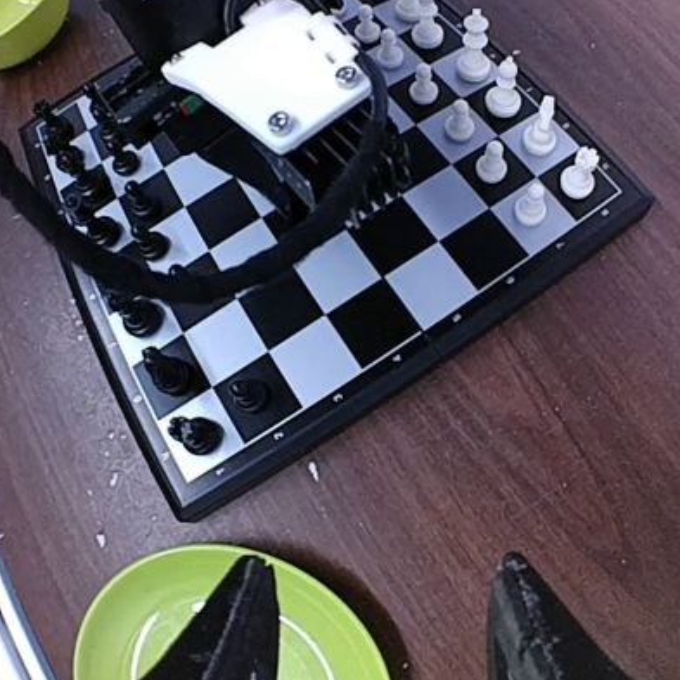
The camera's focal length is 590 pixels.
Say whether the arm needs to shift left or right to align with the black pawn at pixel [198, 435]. left
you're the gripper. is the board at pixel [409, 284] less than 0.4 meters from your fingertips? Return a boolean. True
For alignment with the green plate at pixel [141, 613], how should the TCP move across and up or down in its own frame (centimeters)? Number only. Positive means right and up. -10.9, -15.3
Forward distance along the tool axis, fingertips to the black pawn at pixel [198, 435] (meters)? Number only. 0.132
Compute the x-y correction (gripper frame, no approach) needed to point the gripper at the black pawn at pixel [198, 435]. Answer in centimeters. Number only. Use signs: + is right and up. -7.8, -7.9
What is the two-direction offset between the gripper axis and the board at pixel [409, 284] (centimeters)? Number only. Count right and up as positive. 1.6, -3.0
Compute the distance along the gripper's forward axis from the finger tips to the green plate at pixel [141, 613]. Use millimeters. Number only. 81
